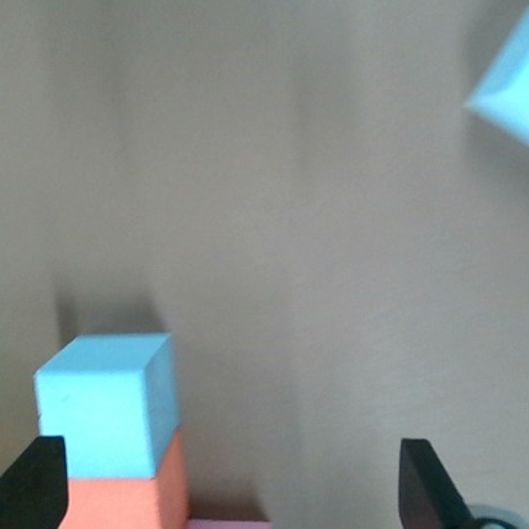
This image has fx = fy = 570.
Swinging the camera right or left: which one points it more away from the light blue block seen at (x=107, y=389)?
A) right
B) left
A) right
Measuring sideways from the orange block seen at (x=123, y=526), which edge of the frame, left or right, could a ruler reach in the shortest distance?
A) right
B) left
B) left
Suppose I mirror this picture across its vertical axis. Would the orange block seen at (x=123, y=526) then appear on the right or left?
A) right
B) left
A) right
